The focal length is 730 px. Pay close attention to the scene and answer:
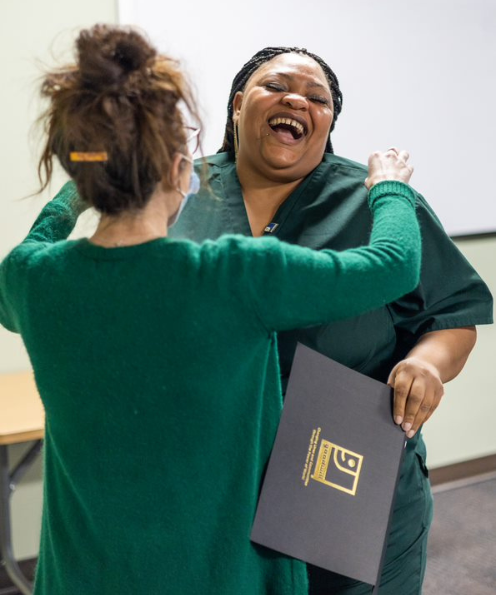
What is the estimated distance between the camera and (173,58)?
800mm

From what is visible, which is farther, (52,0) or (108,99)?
(52,0)

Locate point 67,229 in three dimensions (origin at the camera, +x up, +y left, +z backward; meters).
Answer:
(0.10, 0.25, -1.03)

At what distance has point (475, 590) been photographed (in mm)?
2412

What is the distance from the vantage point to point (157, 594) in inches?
32.9

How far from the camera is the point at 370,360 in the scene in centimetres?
115

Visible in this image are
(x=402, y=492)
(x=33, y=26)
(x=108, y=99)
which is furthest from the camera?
(x=33, y=26)

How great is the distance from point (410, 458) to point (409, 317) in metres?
0.23

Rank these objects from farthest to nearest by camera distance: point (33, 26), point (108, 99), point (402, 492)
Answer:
point (33, 26) > point (402, 492) > point (108, 99)

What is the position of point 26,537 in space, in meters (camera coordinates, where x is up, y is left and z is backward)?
(-0.81, 0.75, -2.49)

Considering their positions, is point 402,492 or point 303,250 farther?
point 402,492

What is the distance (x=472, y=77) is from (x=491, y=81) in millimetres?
101

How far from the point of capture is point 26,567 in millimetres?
2482

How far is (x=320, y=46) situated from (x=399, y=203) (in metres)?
1.75

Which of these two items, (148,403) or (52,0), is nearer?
(148,403)

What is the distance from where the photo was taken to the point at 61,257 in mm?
801

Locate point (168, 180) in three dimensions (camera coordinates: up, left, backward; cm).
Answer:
(13, 8, -79)

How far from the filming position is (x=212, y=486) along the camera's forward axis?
813mm

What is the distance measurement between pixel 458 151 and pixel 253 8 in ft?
3.33

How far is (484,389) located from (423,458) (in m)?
2.09

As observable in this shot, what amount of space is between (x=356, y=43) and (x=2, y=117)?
122cm

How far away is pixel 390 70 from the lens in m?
2.64

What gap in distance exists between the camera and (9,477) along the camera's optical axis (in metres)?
2.12
